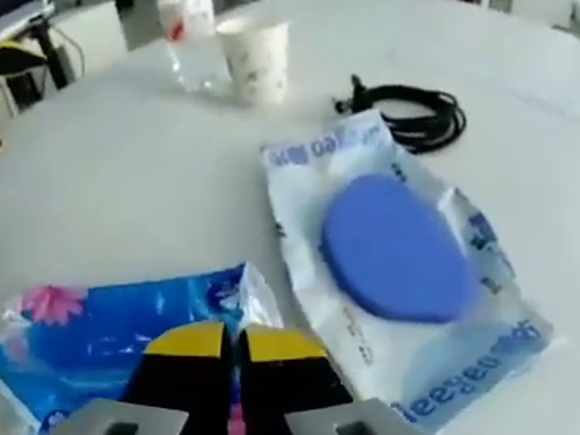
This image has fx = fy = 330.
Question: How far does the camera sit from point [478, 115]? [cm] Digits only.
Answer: 28.5

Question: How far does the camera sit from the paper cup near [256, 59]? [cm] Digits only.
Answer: 27.7

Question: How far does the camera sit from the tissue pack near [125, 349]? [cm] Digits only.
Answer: 13.1

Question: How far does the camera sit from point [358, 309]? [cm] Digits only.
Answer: 15.7

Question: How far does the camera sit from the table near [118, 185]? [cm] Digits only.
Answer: 24.3

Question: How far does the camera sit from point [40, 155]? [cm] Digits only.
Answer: 29.0

